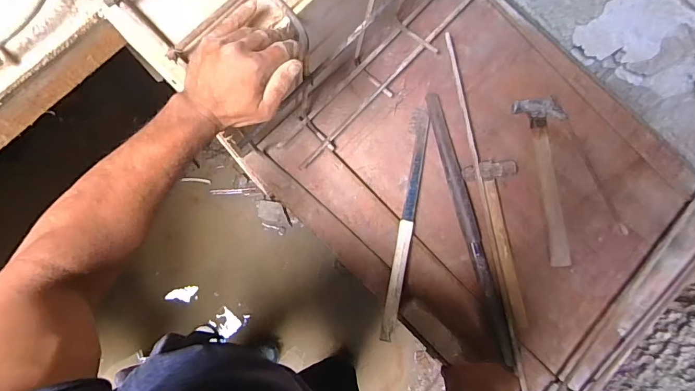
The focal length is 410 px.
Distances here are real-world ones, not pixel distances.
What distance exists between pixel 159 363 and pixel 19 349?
0.233 m

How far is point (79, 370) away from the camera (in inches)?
10.81

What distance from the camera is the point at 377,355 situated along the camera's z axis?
4.495ft

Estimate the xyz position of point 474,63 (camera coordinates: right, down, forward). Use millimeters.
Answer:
(250, -260, 820)

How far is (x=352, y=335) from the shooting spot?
1.372m

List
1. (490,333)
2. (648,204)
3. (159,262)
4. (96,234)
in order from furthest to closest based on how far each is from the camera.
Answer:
(159,262), (648,204), (490,333), (96,234)

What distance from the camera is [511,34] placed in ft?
2.723

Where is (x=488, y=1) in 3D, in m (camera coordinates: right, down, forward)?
(0.278, -0.384, 0.825)

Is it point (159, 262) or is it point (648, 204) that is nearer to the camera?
point (648, 204)

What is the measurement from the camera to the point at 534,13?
2.756ft

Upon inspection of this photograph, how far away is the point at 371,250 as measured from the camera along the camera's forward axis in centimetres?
74.1

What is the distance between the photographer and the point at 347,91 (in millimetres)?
795

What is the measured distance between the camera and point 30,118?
1.778 feet

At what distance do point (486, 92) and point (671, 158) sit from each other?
0.372 m

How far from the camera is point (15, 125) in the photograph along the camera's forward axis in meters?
0.532

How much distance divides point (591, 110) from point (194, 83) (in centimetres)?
73.6

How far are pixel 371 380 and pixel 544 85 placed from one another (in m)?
1.033

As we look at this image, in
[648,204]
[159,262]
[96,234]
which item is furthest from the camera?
[159,262]

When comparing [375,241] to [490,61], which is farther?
[490,61]

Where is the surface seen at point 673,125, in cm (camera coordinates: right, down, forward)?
(62.7, -13.3, 80.9)

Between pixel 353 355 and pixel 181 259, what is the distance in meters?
0.671

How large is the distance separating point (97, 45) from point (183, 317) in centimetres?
104.7

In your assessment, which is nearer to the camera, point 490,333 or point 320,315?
point 490,333
